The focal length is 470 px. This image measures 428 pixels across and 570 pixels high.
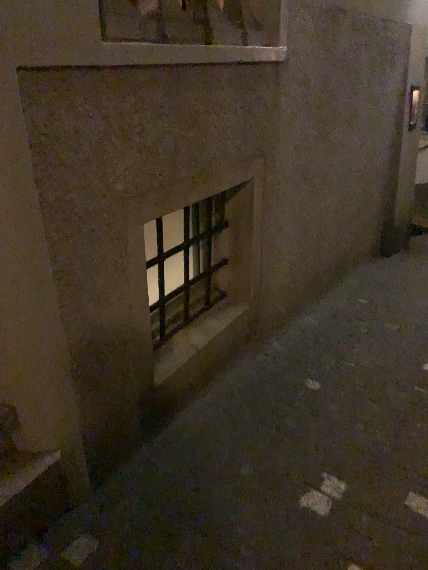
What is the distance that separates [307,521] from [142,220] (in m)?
1.19

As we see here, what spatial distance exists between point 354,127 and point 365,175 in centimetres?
71

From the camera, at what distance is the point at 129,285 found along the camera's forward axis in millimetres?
1610

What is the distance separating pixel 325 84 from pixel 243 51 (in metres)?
1.15

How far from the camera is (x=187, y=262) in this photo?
2.17 m

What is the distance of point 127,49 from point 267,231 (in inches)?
53.9

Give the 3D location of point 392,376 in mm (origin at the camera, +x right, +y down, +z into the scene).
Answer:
(1012, 551, 2672)

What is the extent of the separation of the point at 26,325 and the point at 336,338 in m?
2.22

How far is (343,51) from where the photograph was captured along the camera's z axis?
2988mm

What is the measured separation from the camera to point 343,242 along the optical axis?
3.92 m

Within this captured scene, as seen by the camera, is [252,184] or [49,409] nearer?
[49,409]

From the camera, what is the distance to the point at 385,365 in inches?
110

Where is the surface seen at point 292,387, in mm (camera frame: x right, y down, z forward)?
(412, 567, 2469)

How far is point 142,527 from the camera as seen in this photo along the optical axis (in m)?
1.56

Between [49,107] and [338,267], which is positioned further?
[338,267]

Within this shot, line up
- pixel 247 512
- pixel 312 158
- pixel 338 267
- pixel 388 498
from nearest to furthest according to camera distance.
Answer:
1. pixel 247 512
2. pixel 388 498
3. pixel 312 158
4. pixel 338 267

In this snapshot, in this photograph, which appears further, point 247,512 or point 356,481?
point 356,481

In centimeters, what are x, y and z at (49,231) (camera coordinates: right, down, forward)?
(-44, -13, 126)

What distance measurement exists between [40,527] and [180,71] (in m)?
1.57

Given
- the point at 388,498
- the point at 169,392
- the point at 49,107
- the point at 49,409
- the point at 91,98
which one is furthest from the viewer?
the point at 169,392

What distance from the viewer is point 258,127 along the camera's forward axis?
2.19 m

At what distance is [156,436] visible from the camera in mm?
1988

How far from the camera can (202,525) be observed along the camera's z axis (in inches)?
62.7
